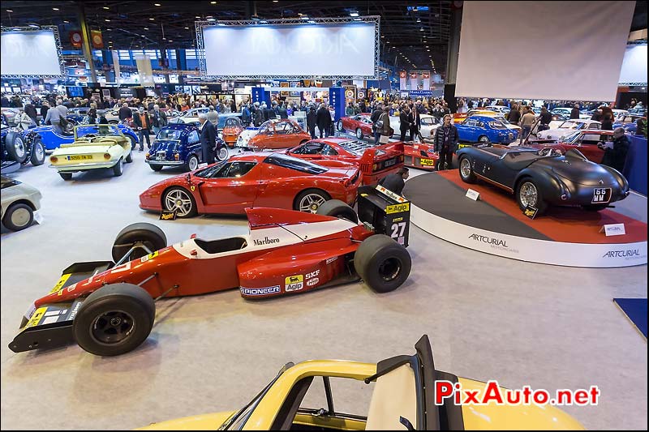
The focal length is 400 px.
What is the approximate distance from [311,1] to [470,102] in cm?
1514

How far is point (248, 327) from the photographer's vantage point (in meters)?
4.33

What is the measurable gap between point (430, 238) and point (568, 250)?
2.04 m

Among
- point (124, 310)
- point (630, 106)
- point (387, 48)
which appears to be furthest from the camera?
point (387, 48)

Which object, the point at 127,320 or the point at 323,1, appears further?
the point at 323,1

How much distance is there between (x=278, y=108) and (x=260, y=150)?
6.90 meters

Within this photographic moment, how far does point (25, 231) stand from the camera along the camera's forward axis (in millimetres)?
6176

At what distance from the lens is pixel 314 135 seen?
56.1 feet

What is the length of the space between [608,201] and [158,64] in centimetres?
5174

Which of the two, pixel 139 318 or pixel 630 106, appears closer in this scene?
pixel 139 318

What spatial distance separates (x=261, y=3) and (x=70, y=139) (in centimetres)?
1043

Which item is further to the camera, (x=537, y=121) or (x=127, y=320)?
(x=537, y=121)

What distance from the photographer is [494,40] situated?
139cm

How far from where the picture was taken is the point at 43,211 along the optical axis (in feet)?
27.2

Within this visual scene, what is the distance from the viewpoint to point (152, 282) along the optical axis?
14.7 ft

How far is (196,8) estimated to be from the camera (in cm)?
1869

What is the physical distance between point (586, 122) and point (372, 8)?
501 inches

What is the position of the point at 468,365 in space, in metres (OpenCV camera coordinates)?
(1.34, 1.39, 3.70)

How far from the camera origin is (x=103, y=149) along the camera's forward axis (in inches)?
435

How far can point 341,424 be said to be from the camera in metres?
2.38

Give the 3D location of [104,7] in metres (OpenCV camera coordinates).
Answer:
(-9.63, -9.12, 17.41)

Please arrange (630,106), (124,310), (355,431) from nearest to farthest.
(355,431)
(124,310)
(630,106)

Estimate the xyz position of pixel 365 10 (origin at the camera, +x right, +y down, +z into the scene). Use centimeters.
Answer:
(237, -1188, 2303)
